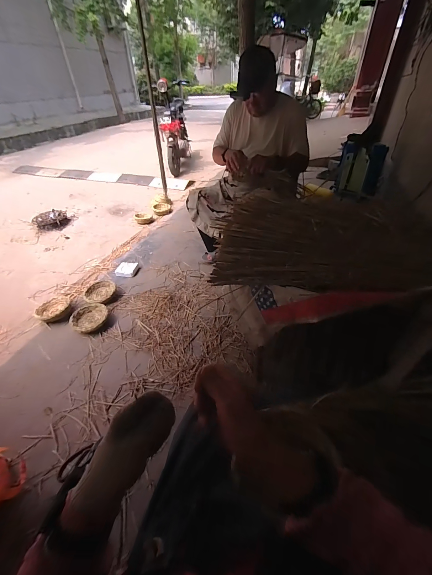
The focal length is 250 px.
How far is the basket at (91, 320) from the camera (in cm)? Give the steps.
Edges: (69, 318), (107, 318)
Real size ≈ 20.0 cm
Size in pixels = 107 − 69 = 38 px
Depth = focal length × real size / size in pixels = 250 × 20.0 / 38 = 131.6 cm
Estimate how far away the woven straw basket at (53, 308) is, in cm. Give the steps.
Edges: (36, 317), (70, 301)
Real size ≈ 21.7 cm
Size in pixels = √((70 − 36)² + (317 − 301)²) = 38 px
Depth = focal length × real size / size in pixels = 250 × 21.7 / 38 = 142.8 cm
